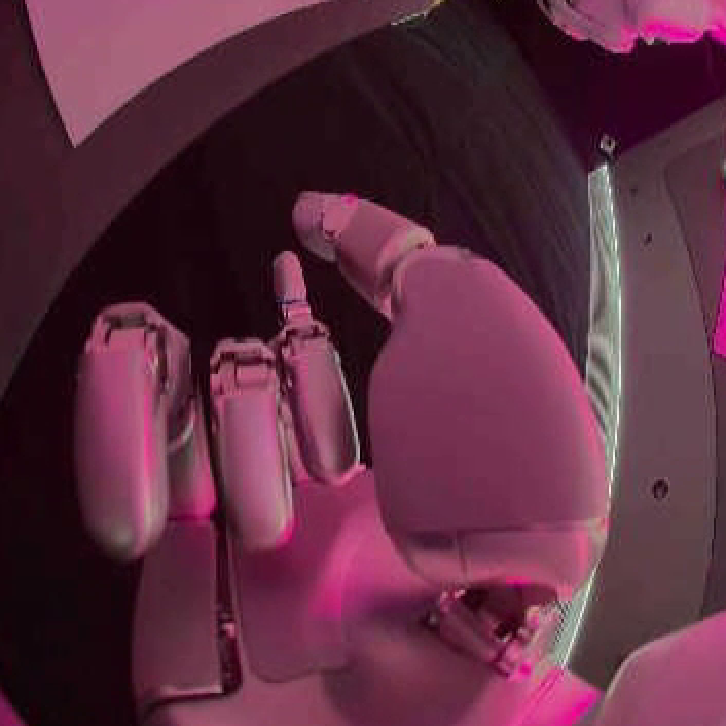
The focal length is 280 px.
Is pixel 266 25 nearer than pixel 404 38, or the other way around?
pixel 266 25

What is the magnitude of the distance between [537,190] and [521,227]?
1.168 ft

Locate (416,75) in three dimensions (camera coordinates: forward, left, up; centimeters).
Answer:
(89.0, -22.6, 95.3)

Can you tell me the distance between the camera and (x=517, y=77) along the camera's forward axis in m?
1.317

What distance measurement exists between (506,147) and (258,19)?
56.42 inches

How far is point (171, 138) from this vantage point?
20.6 centimetres

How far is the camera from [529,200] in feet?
3.901

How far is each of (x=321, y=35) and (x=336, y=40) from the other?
1.97 inches

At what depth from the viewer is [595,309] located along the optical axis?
1502 mm

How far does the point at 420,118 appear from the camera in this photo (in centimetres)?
88.1

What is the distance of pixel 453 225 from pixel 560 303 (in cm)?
83.1

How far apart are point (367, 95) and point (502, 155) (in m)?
0.772

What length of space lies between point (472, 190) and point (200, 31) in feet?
3.559

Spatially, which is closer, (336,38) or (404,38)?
(336,38)

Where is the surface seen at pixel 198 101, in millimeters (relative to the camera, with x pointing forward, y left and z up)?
(199, 170, 204)

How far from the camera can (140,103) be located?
140 millimetres

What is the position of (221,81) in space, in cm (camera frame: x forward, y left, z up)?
(20.4, 15.1, 22.8)

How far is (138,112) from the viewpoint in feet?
0.471

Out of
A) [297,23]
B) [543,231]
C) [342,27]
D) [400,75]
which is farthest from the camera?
[543,231]

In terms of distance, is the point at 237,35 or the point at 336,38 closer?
the point at 237,35

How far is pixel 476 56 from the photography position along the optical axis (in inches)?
43.76

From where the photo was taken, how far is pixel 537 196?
4.050 feet

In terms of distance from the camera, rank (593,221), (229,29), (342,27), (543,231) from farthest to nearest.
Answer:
(593,221), (543,231), (342,27), (229,29)
